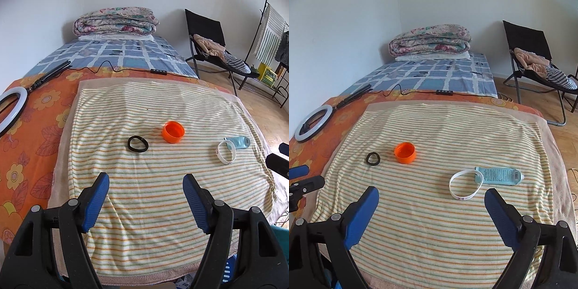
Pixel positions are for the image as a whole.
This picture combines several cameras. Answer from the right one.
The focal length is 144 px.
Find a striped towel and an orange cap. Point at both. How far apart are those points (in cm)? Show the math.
Striped towel: pixel (441, 130), depth ≈ 36.9 cm
Orange cap: pixel (405, 153), depth ≈ 32.2 cm
Offset in the image plane ≈ 10.2 cm
Depth offset = 36.9 − 32.2 = 4.7 cm
Total distance = √(offset in the image plane² + depth offset²) = √(10.2² + 4.7²) = 11.2 cm
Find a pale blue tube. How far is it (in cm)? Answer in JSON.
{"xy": [499, 176], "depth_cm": 26.3}
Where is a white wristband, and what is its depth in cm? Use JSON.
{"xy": [466, 184], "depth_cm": 26.8}
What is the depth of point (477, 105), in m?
0.43
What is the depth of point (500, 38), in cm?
110.9
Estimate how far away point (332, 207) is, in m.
0.24
